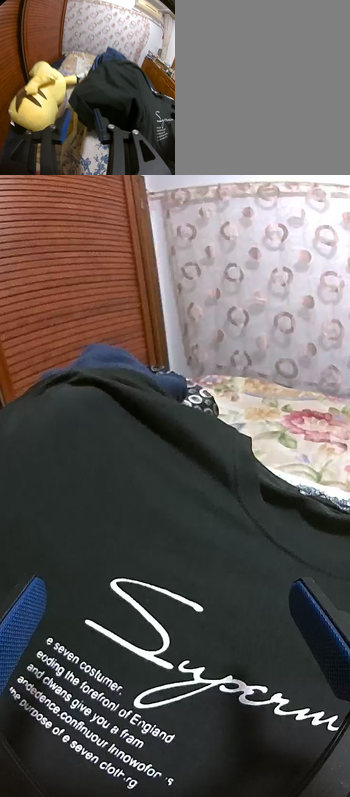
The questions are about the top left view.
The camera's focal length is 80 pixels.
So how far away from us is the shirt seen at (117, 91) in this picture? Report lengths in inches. 5.7 inches
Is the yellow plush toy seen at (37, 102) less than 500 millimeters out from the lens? yes
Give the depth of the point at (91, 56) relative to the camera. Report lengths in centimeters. 129.6 centimeters
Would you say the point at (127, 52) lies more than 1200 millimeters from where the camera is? yes
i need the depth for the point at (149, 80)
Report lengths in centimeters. 117.1 centimeters
